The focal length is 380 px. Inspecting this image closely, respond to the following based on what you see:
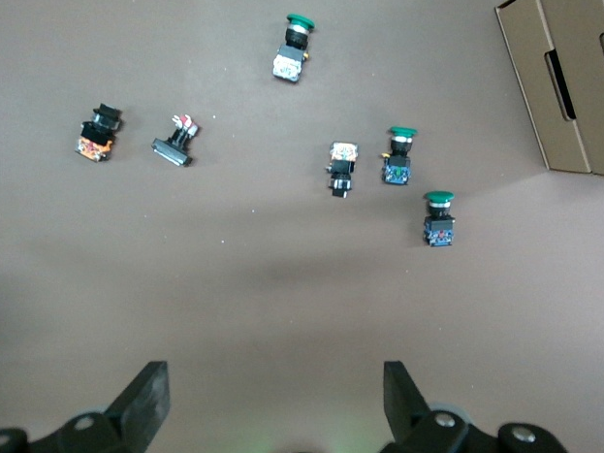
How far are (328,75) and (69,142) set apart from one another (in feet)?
1.26

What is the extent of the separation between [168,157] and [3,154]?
25.1 cm

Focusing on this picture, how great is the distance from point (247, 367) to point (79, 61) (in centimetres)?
52.6

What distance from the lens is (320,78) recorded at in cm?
52.4

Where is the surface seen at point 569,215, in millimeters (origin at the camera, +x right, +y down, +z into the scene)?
(416, -17, 579)

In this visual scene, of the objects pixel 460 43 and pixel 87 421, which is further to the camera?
pixel 460 43

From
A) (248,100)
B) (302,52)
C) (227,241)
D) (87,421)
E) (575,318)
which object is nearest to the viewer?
(87,421)

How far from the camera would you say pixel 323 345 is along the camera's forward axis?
24.59 inches

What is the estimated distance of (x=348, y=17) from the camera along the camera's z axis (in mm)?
506

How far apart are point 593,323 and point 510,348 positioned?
0.14m

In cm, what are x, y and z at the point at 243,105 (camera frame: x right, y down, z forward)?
(-8.2, -17.1, 53.0)

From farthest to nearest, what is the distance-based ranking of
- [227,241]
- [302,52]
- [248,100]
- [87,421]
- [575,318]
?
[575,318] > [227,241] > [248,100] > [302,52] > [87,421]

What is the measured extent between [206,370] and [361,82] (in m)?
0.52

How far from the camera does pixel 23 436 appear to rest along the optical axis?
10.5 centimetres

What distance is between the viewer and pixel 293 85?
525 mm

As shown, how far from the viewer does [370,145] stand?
547 millimetres

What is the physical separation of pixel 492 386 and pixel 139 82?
0.75 metres

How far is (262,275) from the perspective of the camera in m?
0.59

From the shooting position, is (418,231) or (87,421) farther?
(418,231)

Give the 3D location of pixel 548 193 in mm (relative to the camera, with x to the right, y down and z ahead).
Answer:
(376, -50, 570)

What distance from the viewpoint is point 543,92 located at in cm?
49.7

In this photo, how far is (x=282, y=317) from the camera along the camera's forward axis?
611mm

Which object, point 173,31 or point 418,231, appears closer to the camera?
point 173,31
